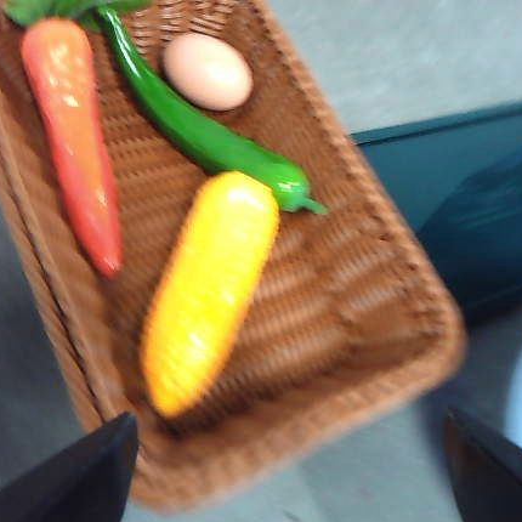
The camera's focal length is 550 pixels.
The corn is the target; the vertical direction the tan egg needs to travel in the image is down.
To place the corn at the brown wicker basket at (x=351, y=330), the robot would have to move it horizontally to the right in the image.
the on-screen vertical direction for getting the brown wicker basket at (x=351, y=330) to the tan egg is up
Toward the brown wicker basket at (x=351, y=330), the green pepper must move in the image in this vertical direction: down.
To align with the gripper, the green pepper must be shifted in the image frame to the right.
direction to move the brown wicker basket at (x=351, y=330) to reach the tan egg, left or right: left
